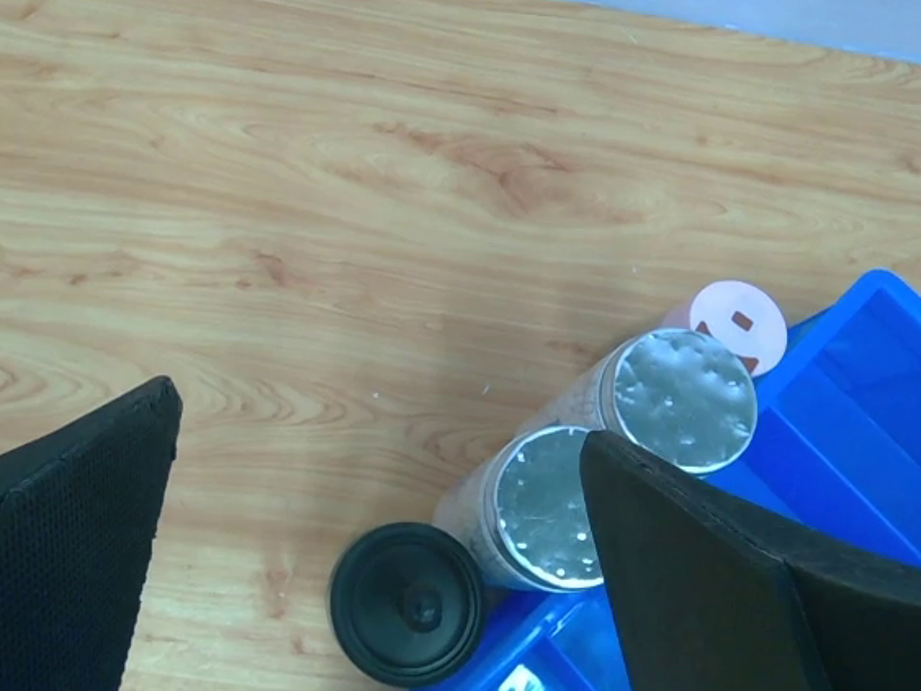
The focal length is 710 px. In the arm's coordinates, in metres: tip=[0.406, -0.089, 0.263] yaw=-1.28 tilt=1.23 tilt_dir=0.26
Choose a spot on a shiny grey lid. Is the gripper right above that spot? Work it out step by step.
Shiny grey lid: at (682, 383)
Going straight down, the gripper lands at: (343, 544)
Gap right in the image ≈ 0.120 m
Gap up in the image ≈ 0.046 m
Image right, in the arm's axes = (cos(yaw), sin(yaw)) = (cos(-1.28), sin(-1.28)) = (0.287, -0.958)
Image up, in the arm's axes = (-sin(yaw), cos(yaw)) = (0.958, 0.287)
Move = gap right × image right + gap up × image up = 0.120 × (0.287, -0.958) + 0.046 × (0.958, 0.287) = (0.079, -0.102) m
Target = tip + move = (0.406, -0.089) + (0.079, -0.102) = (0.485, -0.191) m
Distance to move = √(0.079² + (-0.102)²) = 0.129 m
Lined up (within 0.02 m)? 0.129 ≥ 0.02, so no
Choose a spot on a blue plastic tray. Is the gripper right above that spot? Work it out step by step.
Blue plastic tray: at (905, 449)
Going straight down, the gripper lands at: (343, 544)
Gap right in the image ≈ 0.331 m
Gap up in the image ≈ 0.061 m
Image right, in the arm's axes = (cos(yaw), sin(yaw)) = (cos(-1.28), sin(-1.28)) = (0.287, -0.958)
Image up, in the arm's axes = (-sin(yaw), cos(yaw)) = (0.958, 0.287)
Move = gap right × image right + gap up × image up = 0.331 × (0.287, -0.958) + 0.061 × (0.958, 0.287) = (0.153, -0.300) m
Target = tip + move = (0.406, -0.089) + (0.153, -0.300) = (0.559, -0.389) m
Distance to move = √(0.153² + (-0.300)²) = 0.337 m
Lined up (within 0.02 m)? 0.337 ≥ 0.02, so no
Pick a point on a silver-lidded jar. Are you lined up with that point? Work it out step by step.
Silver-lidded jar: at (514, 514)
Going straight down, the gripper lands at: (343, 544)
Gap right in the image ≈ 0.055 m
Gap up in the image ≈ -0.003 m
Image right, in the arm's axes = (cos(yaw), sin(yaw)) = (cos(-1.28), sin(-1.28)) = (0.287, -0.958)
Image up, in the arm's axes = (-sin(yaw), cos(yaw)) = (0.958, 0.287)
Move = gap right × image right + gap up × image up = 0.055 × (0.287, -0.958) + (-0.003) × (0.958, 0.287) = (0.013, -0.054) m
Target = tip + move = (0.406, -0.089) + (0.013, -0.054) = (0.419, -0.143) m
Distance to move = √(0.013² + (-0.054)²) = 0.056 m
Lined up (within 0.02 m)? 0.056 ≥ 0.02, so no
